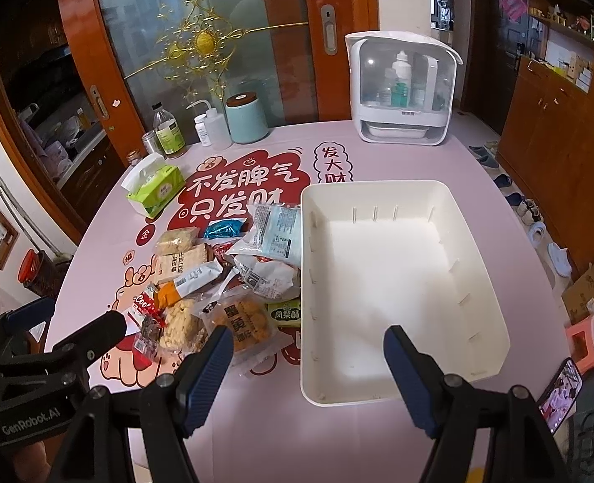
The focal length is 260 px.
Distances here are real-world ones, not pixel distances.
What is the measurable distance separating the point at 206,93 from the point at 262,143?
27.4 cm

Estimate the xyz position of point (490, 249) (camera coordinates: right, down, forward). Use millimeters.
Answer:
(360, 8, 375)

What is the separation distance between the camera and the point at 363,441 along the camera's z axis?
23.3cm

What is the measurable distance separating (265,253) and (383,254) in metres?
0.189

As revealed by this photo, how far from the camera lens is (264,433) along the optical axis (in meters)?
0.255

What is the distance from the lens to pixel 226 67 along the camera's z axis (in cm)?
61.3

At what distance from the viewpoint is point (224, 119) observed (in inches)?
25.74

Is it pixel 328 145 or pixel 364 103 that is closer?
pixel 364 103

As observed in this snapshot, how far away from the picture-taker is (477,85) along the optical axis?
2082 mm

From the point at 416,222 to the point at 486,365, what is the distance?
0.280m

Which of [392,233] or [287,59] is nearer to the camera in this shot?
[392,233]

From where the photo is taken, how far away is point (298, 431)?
25.4 cm

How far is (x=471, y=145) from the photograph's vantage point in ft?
6.061

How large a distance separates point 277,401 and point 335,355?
0.101 meters

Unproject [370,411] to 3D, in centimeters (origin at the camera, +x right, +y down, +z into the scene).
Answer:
(9.0, 21.2, 25.7)

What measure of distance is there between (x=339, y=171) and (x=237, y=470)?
0.587 m

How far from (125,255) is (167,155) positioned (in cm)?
38.9

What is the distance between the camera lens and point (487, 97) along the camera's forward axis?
2000 millimetres

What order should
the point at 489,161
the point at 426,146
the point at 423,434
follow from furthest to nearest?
the point at 489,161 → the point at 426,146 → the point at 423,434

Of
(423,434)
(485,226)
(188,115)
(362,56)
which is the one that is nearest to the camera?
(423,434)

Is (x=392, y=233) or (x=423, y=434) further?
(x=392, y=233)

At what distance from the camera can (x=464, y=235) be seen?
0.316m

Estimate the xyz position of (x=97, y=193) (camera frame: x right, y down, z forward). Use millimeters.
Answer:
(-1328, -345, 1291)
